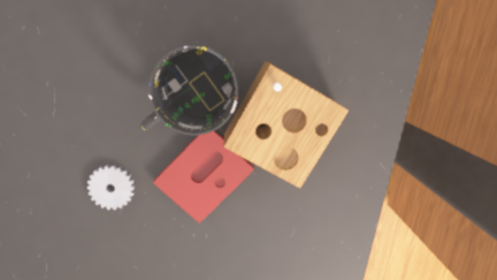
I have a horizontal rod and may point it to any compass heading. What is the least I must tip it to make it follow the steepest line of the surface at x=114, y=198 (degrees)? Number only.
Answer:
1
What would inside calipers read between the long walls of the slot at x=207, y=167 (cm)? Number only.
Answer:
1.7
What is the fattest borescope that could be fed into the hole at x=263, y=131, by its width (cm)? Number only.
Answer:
1.8
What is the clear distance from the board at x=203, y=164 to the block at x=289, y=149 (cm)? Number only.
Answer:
0.4
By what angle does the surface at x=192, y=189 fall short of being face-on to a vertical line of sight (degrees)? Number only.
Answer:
1
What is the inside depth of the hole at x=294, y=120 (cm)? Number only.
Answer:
1.7
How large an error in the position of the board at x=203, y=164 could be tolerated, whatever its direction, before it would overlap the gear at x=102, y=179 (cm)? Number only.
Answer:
2.5
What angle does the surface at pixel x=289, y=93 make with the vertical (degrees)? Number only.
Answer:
90
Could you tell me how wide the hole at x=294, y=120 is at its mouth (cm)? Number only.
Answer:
2.6
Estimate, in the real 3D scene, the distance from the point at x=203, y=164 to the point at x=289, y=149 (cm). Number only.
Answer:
11.7
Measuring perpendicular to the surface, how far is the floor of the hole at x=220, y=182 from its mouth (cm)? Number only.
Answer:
0.5
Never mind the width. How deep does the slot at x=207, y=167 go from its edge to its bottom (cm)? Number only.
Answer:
0.7
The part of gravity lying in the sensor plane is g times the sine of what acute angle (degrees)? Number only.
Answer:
13
